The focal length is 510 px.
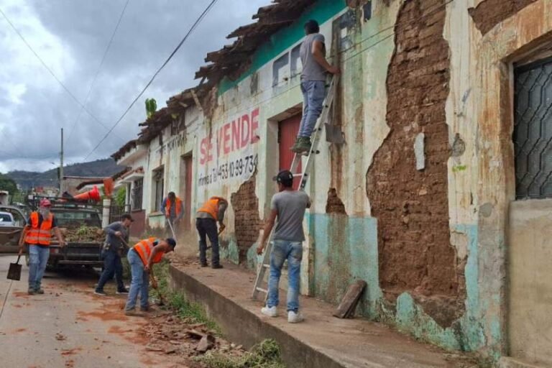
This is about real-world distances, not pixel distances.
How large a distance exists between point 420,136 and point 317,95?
188 centimetres

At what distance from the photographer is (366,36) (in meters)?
5.98

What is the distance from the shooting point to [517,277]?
150 inches

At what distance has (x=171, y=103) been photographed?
13.5m

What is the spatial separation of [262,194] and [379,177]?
3.57 meters

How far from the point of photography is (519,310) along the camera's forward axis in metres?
3.79

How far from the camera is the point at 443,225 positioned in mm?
4656

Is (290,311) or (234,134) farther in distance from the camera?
(234,134)

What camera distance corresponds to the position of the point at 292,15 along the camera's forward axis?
781 cm

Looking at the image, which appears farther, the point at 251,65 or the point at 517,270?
the point at 251,65

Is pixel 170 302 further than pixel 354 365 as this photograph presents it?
Yes

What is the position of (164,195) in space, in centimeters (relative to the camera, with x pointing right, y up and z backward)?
(-356, -38, -1636)

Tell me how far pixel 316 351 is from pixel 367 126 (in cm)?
269

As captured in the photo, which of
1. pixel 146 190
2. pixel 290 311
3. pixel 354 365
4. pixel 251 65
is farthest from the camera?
pixel 146 190

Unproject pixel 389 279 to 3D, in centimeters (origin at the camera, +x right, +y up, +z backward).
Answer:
(119, -100, -534)

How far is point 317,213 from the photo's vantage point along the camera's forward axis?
6.80 metres

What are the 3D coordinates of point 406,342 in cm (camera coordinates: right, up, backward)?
(120, -145, -468)

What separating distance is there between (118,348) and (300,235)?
101 inches

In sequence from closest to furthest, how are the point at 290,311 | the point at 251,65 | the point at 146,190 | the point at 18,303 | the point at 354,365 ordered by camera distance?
the point at 354,365 < the point at 290,311 < the point at 18,303 < the point at 251,65 < the point at 146,190

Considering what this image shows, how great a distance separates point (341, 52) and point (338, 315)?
3.29 metres

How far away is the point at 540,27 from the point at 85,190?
3211 centimetres

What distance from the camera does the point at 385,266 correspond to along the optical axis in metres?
5.41

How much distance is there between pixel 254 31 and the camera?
842 centimetres
